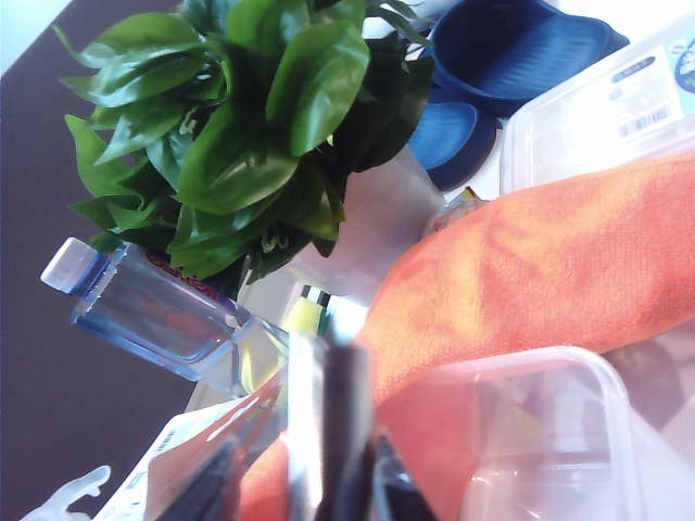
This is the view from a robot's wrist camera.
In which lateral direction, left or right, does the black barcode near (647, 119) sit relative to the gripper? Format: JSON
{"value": "right"}
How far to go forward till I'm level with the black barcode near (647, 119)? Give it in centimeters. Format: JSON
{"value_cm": 22.3}
